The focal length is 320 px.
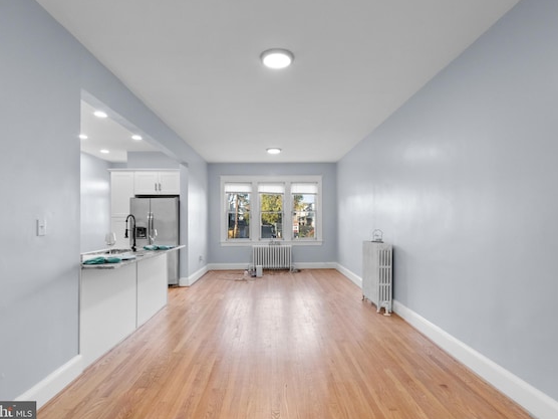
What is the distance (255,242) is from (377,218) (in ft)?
12.5

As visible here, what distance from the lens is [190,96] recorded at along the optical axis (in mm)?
3787

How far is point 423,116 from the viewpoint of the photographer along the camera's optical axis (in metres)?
3.53

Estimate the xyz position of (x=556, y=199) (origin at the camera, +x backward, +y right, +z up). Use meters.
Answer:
(-1.87, 1.65, 0.06)

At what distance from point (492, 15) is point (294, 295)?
436cm

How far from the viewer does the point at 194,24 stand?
7.90ft

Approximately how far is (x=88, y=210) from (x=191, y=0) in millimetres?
6613

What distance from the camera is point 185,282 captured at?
6.19 meters

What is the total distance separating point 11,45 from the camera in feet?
6.49

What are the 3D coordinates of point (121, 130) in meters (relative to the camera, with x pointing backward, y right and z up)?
(-5.27, -2.53, 1.28)

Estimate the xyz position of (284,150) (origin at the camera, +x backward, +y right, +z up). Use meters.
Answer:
(-6.66, 0.12, 1.23)

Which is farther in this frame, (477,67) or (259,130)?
(259,130)

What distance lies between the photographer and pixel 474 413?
6.75 ft

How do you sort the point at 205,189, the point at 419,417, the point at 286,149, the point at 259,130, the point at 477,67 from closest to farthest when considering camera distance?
1. the point at 419,417
2. the point at 477,67
3. the point at 259,130
4. the point at 286,149
5. the point at 205,189

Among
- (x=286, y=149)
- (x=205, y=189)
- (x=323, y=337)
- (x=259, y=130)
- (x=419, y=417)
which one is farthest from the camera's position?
(x=205, y=189)

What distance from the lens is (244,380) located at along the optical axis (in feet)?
8.40

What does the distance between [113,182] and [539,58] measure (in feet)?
22.7

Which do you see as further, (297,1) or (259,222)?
(259,222)

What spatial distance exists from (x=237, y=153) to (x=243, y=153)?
0.42 ft

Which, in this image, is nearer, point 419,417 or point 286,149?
point 419,417

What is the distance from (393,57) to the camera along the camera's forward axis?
2876 mm

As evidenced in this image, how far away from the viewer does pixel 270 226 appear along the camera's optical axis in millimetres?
8267

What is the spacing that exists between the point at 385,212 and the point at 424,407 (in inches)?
116
